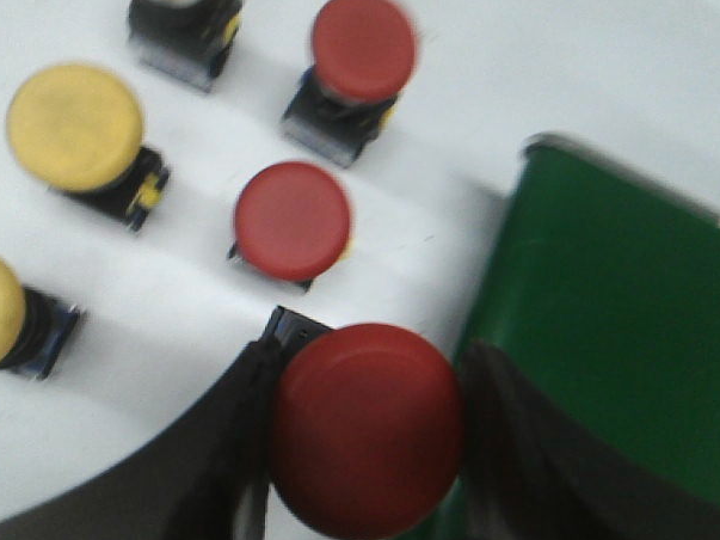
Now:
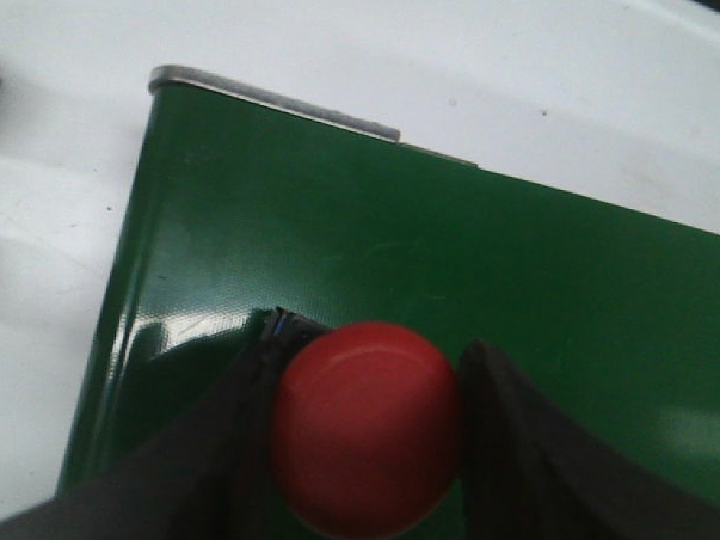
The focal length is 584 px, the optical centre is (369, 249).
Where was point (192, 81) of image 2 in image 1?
[566, 150]
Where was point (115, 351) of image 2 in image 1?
hidden
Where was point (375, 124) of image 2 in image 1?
[706, 210]
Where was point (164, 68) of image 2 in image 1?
[544, 138]
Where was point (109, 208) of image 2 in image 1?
[430, 238]
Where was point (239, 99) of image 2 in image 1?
[600, 171]
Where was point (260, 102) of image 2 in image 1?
[618, 176]
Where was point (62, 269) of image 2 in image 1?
[389, 280]
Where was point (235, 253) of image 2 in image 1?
[581, 299]
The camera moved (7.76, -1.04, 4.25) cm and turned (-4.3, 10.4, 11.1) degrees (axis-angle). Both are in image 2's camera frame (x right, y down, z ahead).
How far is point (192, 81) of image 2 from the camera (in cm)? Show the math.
Match in image 1: (566, 150)
Lens distortion: small
Corrected for the turn = (566, 150) rotated by (4.3, -10.4, -11.1) degrees = (431, 84)
Disparity in x = 431 - 192 = 239 px
Pixels from centre = 431 - 369 = 62 px
Depth = (focal length × move right - pixels from centre × move ahead) / disparity = (584 × 7.76 - 62 × 4.25) / 239 = (4531.84 - 263.5) / 239 = 4268.34 / 239 = 17.9 cm
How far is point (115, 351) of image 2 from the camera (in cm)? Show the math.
Match in image 1: hidden, so can't triangulate
Depth ≈ 16.3 cm
